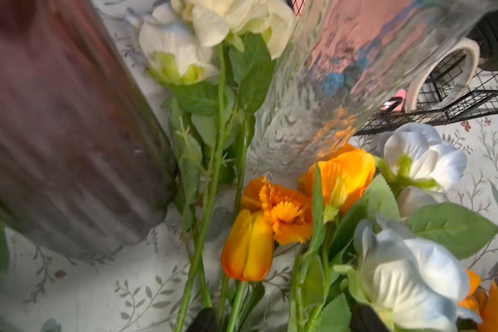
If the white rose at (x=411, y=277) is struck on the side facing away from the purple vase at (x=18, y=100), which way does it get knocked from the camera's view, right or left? left
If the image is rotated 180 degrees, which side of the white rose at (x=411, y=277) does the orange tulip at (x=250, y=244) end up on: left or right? right
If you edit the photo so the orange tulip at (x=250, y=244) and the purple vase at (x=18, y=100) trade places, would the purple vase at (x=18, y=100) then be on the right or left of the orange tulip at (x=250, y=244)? right
